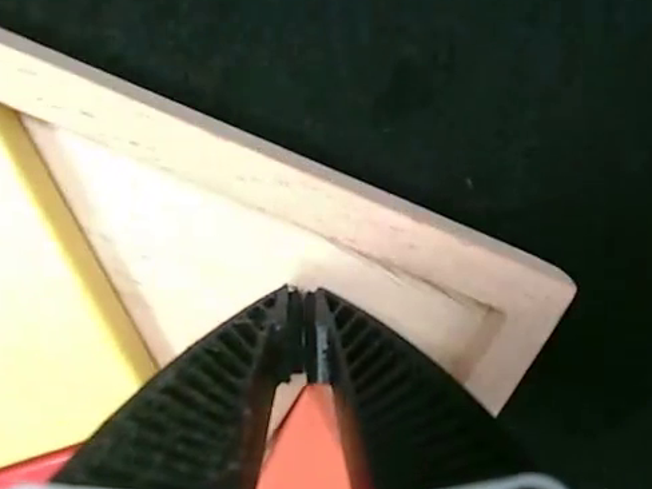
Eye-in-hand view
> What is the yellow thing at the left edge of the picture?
A flat yellow block or puzzle piece
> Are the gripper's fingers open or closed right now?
The gripper looks closed, or very nearly so, with its fingertips almost touching.
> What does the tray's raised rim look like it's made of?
Light-coloured wood
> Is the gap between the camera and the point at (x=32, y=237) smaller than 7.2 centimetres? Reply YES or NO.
NO
